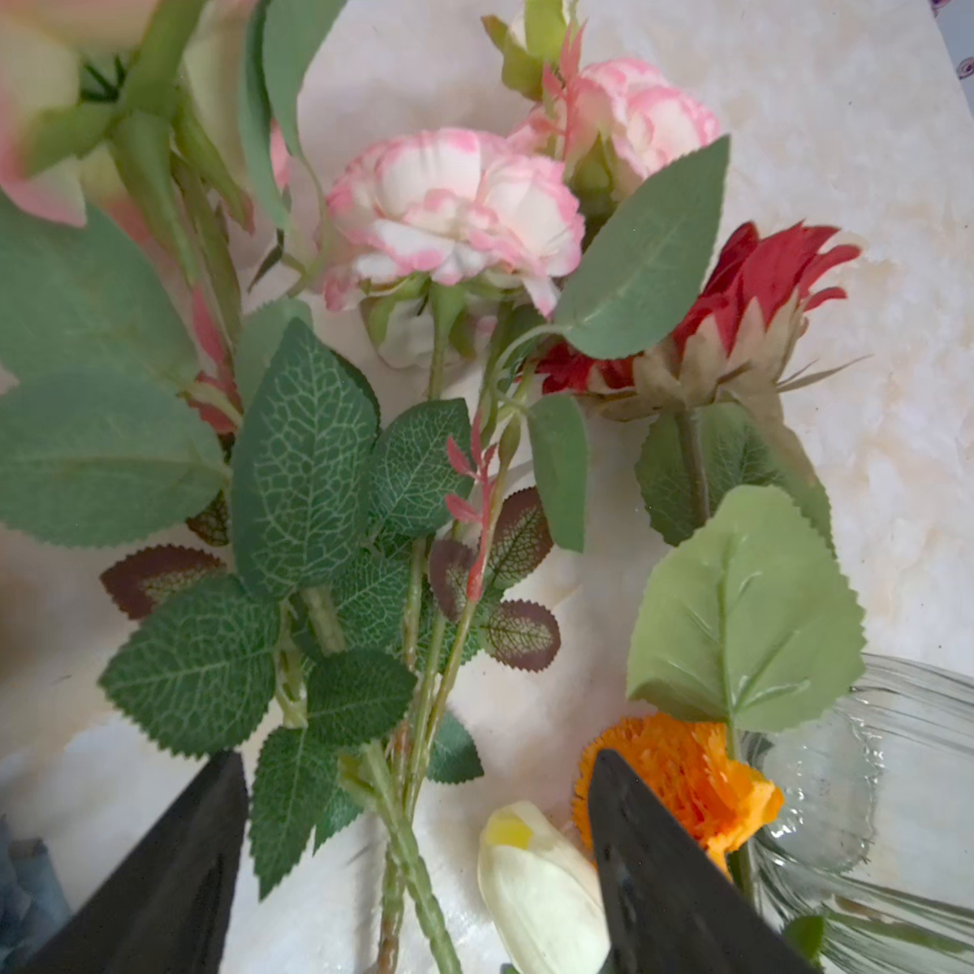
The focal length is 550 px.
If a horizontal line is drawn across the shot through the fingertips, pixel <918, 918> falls below it.
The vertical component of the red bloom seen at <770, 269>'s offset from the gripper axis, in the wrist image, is 2.7 in up.
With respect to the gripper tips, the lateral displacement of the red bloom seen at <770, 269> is 3.6 in right.
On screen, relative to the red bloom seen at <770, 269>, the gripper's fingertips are lower.
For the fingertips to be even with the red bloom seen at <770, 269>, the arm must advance 3.4 in.
